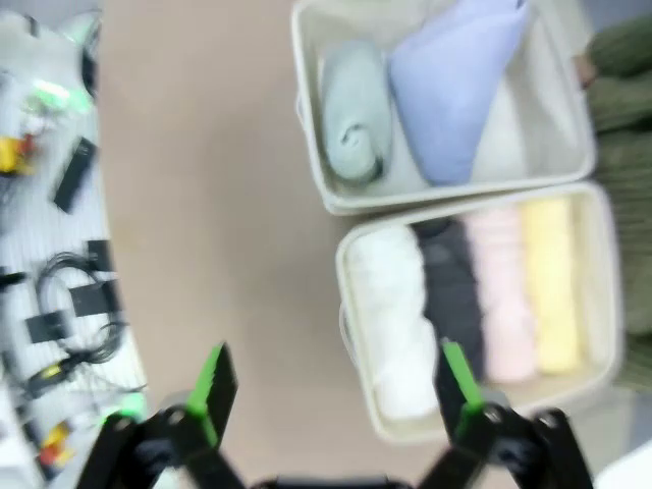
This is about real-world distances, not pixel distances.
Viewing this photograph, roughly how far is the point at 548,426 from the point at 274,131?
1.434 feet

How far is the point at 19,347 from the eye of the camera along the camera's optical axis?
2.097ft

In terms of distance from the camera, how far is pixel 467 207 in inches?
12.31

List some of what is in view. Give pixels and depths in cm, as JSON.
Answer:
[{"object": "white roll", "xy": [392, 318], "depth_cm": 34.2}]

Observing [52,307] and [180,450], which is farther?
[52,307]

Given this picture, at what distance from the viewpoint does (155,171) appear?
45.9 cm

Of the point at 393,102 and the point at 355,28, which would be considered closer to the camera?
the point at 355,28

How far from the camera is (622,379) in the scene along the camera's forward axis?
0.312 m

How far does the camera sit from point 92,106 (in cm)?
59.6

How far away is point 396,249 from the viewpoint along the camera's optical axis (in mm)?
340

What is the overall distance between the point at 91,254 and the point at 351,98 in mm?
586

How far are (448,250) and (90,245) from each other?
62.9 centimetres

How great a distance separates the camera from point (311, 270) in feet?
1.501

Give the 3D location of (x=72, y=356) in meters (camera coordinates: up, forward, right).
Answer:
(-0.213, 0.616, -0.524)

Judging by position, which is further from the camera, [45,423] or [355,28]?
[45,423]

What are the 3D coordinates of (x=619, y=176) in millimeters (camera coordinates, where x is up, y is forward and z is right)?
(81, 297, 311)

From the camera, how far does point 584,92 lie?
1.034 feet

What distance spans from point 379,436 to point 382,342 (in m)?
0.214
